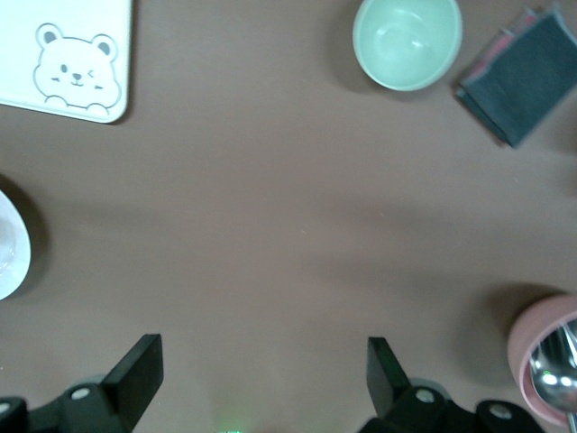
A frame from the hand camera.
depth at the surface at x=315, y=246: 20.8 inches.
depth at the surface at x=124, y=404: 4.6 inches.
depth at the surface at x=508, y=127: 18.0 inches.
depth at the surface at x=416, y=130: 18.9 inches.
